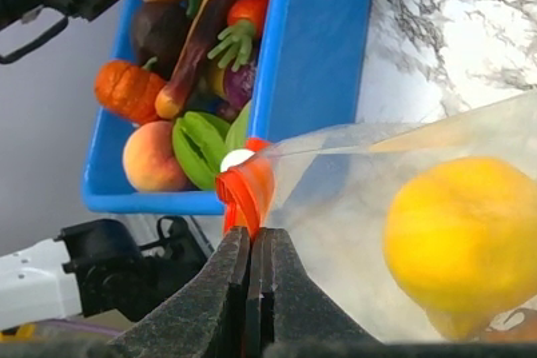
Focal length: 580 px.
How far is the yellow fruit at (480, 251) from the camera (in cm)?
23.8
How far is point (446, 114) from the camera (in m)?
0.441
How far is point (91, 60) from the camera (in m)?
0.748
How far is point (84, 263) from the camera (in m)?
0.517
